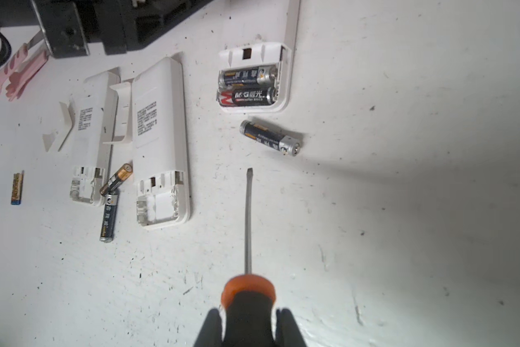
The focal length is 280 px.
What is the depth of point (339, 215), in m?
0.151
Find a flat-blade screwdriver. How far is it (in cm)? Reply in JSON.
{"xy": [248, 220], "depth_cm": 17.5}
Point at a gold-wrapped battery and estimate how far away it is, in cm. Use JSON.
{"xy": [16, 186], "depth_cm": 40.5}
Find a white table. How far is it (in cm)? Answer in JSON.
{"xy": [413, 176], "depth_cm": 13.4}
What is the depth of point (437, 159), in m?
0.129
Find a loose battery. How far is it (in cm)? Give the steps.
Pixel: (268, 139)
Endpoints: (240, 126), (300, 150)
Size in pixels = √((300 - 240)² + (150 - 126)²) = 65 px
Real size ≈ 4.3 cm
Distance from the camera = focal length · real size / size in pixels = 280 · 4.3 / 65 = 18.5 cm
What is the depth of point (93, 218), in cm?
29.0
